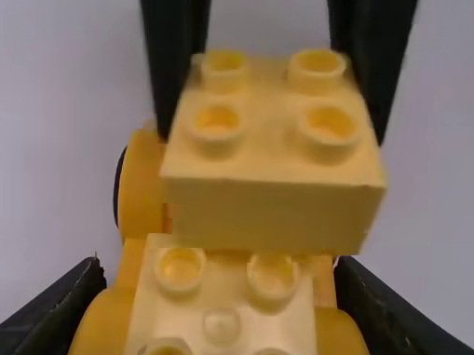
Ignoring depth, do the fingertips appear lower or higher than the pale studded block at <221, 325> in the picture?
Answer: Higher
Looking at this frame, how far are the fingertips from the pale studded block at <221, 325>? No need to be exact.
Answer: About 3 cm
